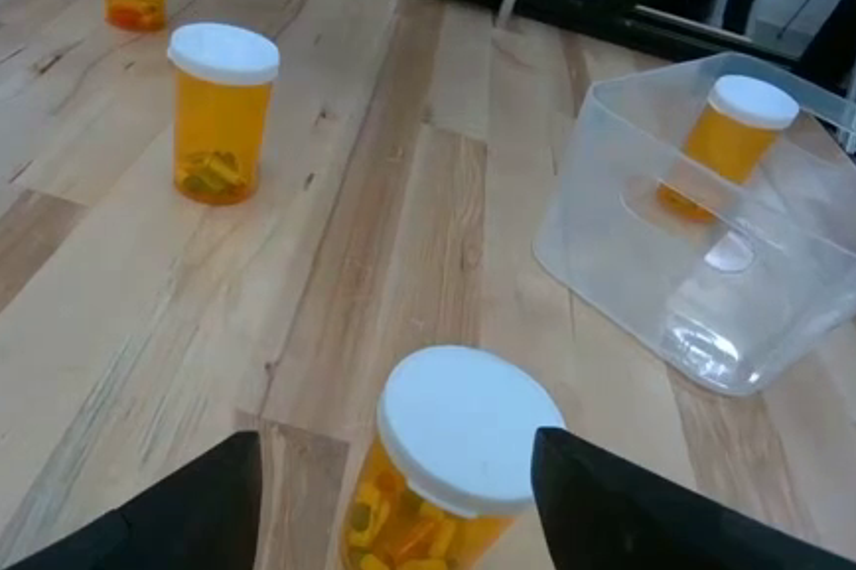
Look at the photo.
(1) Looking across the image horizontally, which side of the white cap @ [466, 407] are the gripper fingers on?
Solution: Left.
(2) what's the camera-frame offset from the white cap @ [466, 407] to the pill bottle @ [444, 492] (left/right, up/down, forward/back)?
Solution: 0.7 centimetres to the left, then 1.8 centimetres down, then 1.4 centimetres back.
